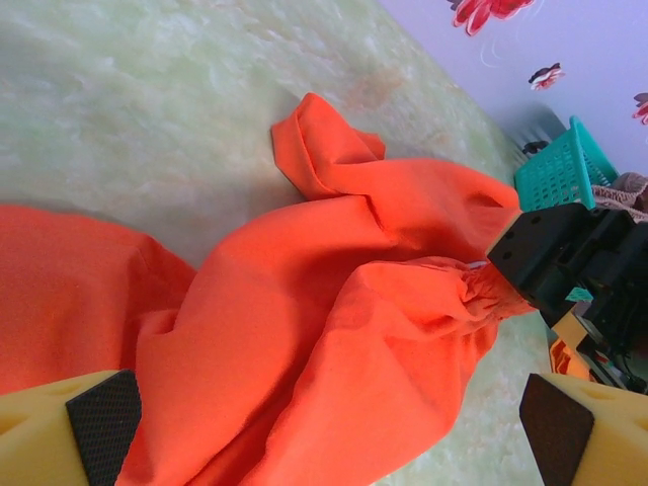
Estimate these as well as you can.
dist the point at (441, 229) to the point at (344, 392) (metres): 0.17
farther of the point at (441, 229) and the point at (231, 373): point at (441, 229)
nearest to cam (the point at (145, 353)|the point at (344, 392)): point at (145, 353)
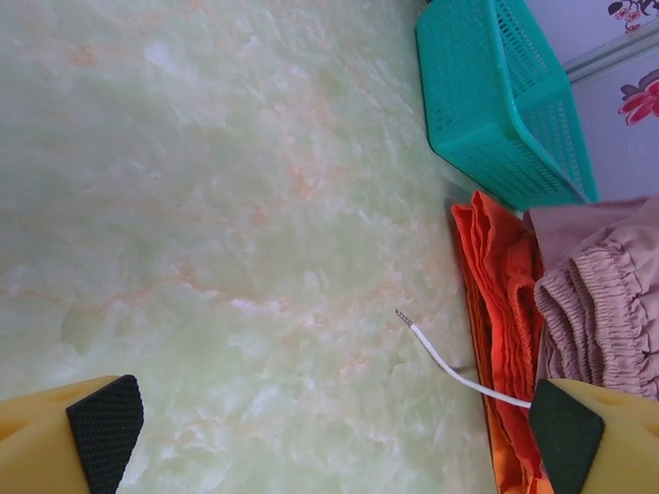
dist the point at (428, 63) to the point at (71, 256) (metres): 0.44
farther of the point at (379, 152) and the point at (177, 247): point at (379, 152)
nearest to cam (the point at (226, 424)|the point at (486, 286)): point at (226, 424)
